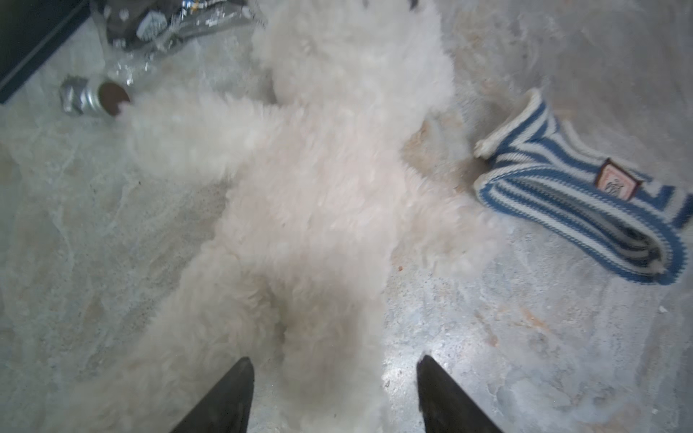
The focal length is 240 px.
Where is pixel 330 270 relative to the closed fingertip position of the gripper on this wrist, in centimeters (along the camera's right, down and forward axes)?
(-0.1, -3.1, 3.7)

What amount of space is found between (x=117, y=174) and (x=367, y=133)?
0.203 m

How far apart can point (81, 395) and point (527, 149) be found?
0.382 meters

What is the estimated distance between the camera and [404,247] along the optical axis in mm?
209

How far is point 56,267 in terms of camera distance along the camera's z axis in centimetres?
18.3

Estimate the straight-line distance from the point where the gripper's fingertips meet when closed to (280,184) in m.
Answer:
0.088

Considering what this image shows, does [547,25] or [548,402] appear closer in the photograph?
[548,402]

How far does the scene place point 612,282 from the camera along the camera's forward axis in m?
0.222

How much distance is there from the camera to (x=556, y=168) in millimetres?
185

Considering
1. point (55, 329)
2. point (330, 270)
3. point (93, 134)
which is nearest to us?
point (330, 270)

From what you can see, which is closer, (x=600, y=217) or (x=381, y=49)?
(x=381, y=49)

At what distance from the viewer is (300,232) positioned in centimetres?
13.0

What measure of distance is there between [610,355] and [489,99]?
24.1cm

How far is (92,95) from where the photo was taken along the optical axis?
17.6cm

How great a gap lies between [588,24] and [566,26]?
0.025 m

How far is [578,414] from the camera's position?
20.3cm

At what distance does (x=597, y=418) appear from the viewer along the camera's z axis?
204mm

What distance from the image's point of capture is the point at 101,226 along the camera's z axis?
190 mm

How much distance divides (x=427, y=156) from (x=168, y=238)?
0.230m

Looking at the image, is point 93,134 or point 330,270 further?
point 93,134

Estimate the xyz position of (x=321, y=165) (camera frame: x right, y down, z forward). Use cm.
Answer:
(-0.8, -3.3, 13.4)

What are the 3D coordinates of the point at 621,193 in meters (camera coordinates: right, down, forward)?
(0.233, -0.028, 0.196)

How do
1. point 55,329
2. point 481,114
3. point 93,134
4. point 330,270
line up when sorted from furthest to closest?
point 481,114 → point 93,134 → point 55,329 → point 330,270

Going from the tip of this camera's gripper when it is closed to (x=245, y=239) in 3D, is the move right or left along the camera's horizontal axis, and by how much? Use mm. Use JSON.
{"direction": "left", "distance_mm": 47}

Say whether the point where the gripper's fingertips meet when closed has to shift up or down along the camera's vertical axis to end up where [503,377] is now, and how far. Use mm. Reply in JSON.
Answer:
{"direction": "down", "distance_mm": 64}

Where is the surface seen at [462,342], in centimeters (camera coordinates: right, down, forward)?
(10.8, 8.8, 20.2)

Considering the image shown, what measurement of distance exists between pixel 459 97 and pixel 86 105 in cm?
31.0
